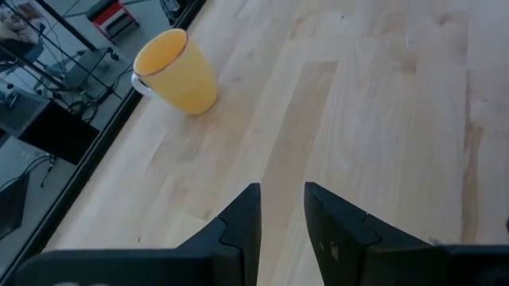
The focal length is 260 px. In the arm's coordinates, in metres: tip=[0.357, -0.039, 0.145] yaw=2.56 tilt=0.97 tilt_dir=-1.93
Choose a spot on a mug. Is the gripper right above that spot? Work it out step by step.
Mug: pixel (172, 76)
Where the gripper would land: (323, 257)
Error right in the picture ≈ -0.147 m
Error up in the picture ≈ 0.205 m
Picture right, in the arm's axes = (cos(yaw), sin(yaw)) = (cos(2.56), sin(2.56)) = (-0.836, 0.549)
Picture up, in the arm's axes = (-sin(yaw), cos(yaw)) = (-0.549, -0.836)
Move = error right · picture right + error up · picture up = -0.147 · (-0.836, 0.549) + 0.205 · (-0.549, -0.836) = (0.010, -0.252) m
Goal = tip + move = (0.357, -0.039) + (0.010, -0.252) = (0.367, -0.291) m
Distance to move = √(0.010² + (-0.252)²) = 0.252 m
Lined up (within 0.02 m)? 0.252 ≥ 0.02, so no
